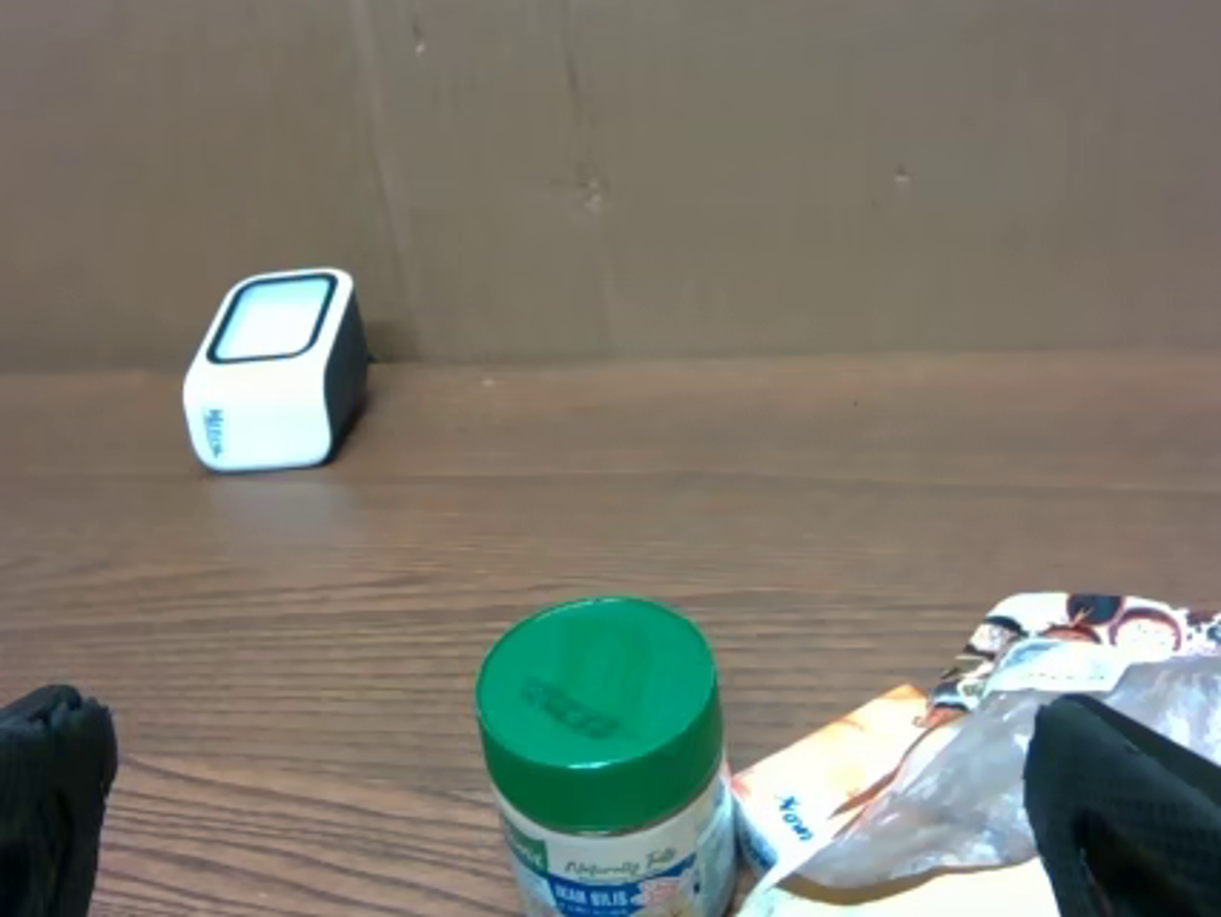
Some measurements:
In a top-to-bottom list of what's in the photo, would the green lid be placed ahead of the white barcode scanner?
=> no
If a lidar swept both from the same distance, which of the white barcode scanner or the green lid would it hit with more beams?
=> the white barcode scanner
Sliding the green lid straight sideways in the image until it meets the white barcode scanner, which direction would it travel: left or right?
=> left
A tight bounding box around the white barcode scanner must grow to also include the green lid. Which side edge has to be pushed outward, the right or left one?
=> right
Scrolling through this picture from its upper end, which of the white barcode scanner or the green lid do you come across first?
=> the white barcode scanner
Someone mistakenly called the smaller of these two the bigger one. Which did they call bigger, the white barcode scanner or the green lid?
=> the green lid
